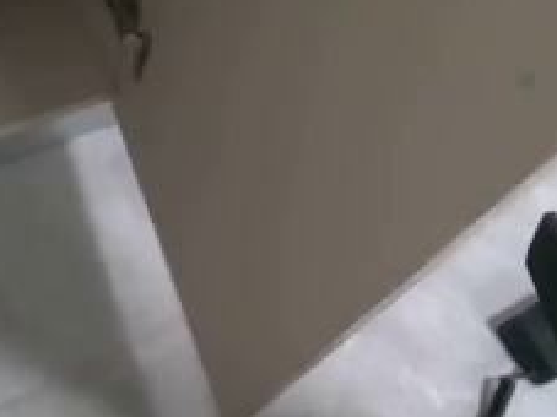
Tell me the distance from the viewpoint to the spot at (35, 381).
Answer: About 79.5 centimetres.
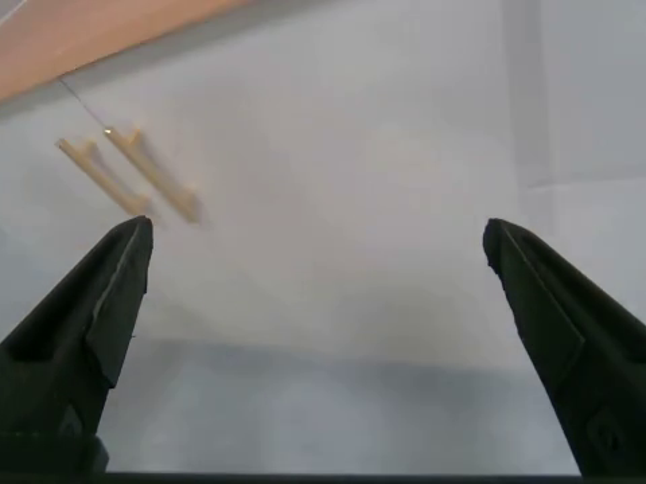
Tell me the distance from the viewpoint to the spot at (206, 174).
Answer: About 43.7 centimetres.
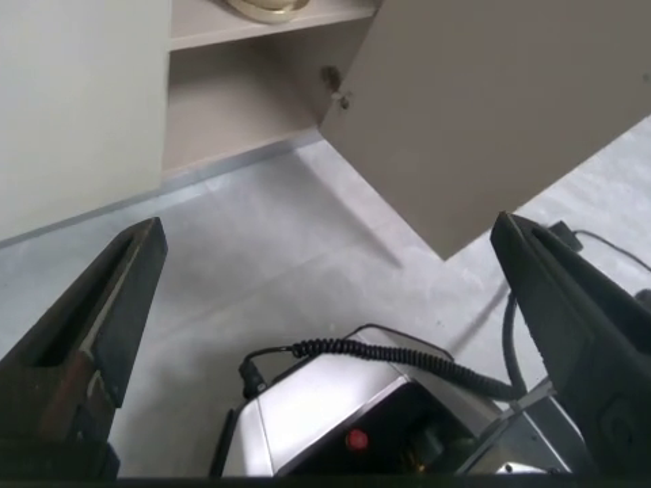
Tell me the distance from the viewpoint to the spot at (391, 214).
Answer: About 106.7 centimetres.
